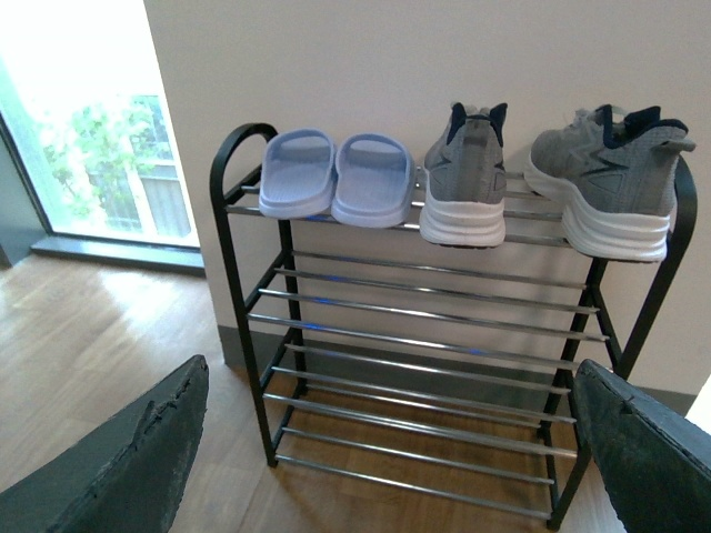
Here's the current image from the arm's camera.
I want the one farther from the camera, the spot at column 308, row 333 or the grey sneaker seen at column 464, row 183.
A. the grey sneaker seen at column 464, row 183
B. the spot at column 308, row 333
B
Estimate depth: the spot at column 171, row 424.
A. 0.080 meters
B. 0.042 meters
A
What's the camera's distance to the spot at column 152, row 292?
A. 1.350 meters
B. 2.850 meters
A
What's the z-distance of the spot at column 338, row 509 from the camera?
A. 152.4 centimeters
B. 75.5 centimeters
B
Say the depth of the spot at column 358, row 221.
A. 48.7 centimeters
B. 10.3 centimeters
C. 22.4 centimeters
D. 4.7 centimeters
A
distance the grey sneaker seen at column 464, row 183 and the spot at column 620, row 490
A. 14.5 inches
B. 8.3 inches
A
